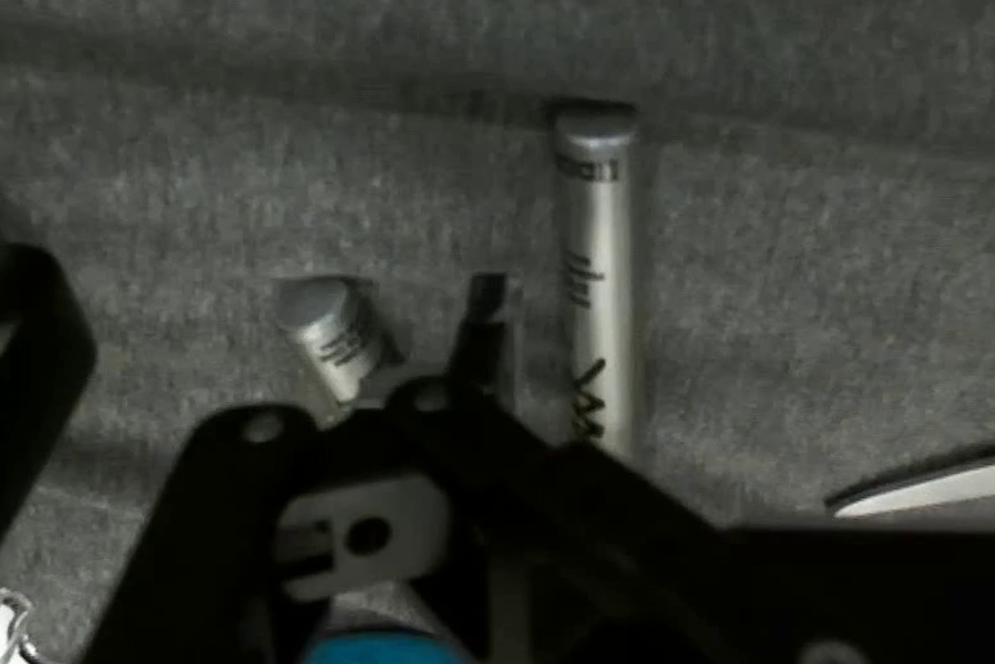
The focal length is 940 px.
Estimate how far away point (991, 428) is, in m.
0.20
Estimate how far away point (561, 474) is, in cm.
9.3
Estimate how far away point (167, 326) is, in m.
0.18
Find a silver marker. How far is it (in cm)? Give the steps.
Pixel: (591, 123)
Edges: (563, 282), (633, 281)
Apparent size = sqrt((633 - 563)**2 + (282 - 281)**2) = 70 px
Actual size ~ 1.2 cm
Depth = focal length * actual size / apparent size = 940 * 1.2 / 70 = 16.1 cm
